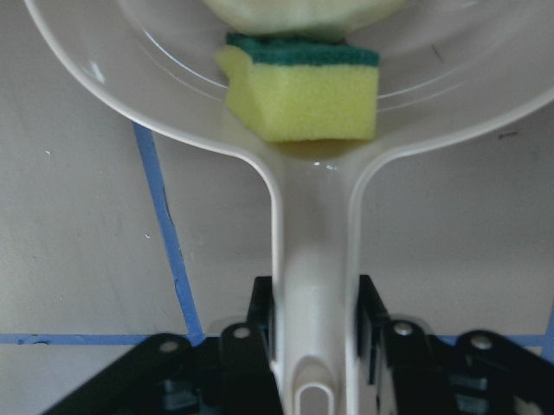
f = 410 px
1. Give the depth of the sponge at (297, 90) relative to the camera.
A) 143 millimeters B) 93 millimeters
A)
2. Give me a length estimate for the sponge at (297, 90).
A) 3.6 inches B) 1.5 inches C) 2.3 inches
C)
